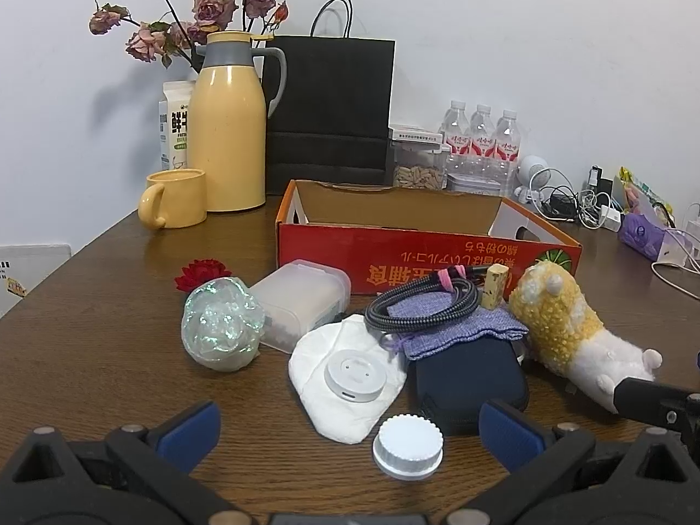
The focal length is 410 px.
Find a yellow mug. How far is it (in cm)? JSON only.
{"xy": [174, 198], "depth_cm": 54.8}
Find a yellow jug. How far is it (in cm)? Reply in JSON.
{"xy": [228, 114], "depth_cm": 57.9}
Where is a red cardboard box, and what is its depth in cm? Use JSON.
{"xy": [386, 238], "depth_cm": 37.9}
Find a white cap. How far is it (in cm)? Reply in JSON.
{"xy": [407, 445], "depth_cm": 21.6}
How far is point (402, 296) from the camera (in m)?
0.331
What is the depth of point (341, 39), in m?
0.659
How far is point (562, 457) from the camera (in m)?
0.077
